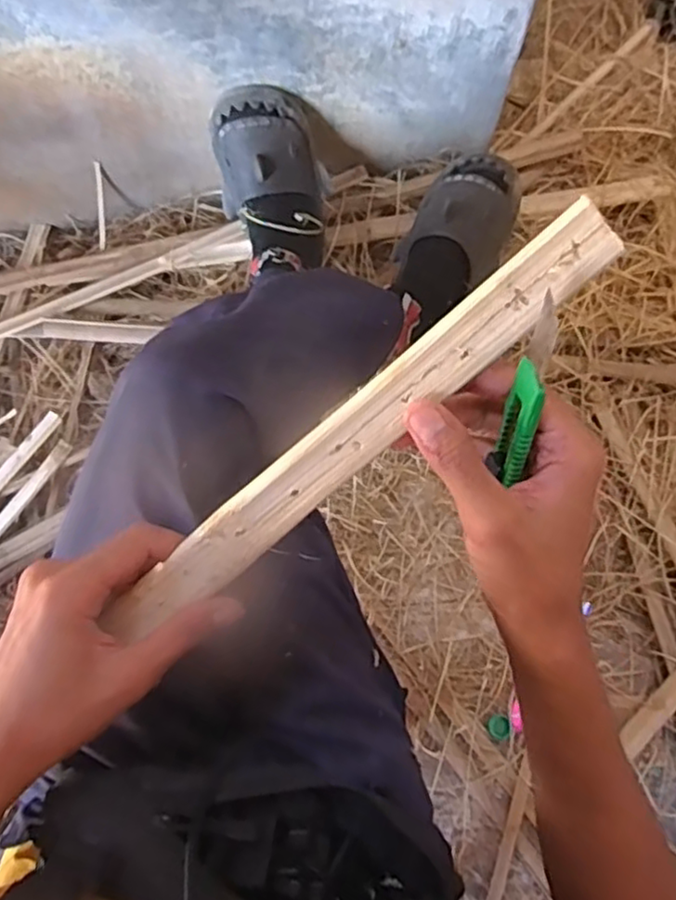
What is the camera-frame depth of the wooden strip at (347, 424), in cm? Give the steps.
Opposite edges: (118, 640), (605, 222)
Actual size across the line of sight ≈ 31.6 cm
Size in pixels = √((605 − 118)² + (640 − 222)²) = 642 px
Focal length ≈ 670 px
Distance = focal length × actual size / size in pixels = 670 × 31.6 / 642 = 33.0 cm
